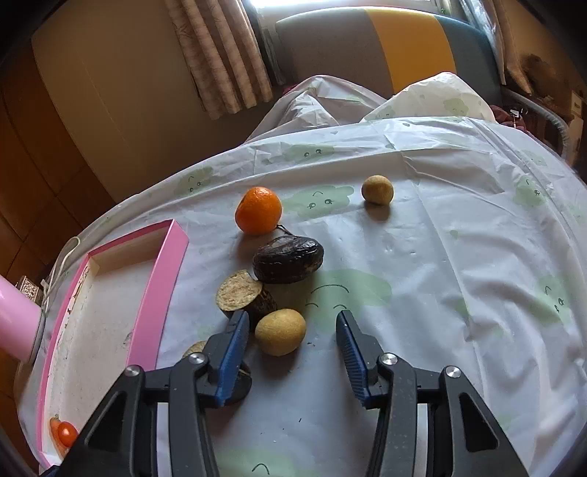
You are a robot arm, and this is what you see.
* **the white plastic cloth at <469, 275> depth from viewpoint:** 11 cm
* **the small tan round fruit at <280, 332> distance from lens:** 11 cm
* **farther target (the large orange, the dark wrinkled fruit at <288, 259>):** the large orange
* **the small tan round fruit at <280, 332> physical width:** 3 cm
